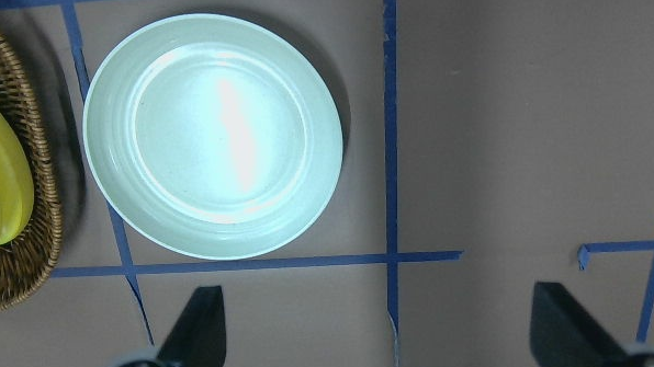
### In this image, how far are the gripper's fingertips from the plate at (x=213, y=128)?
Approx. 0.281 m

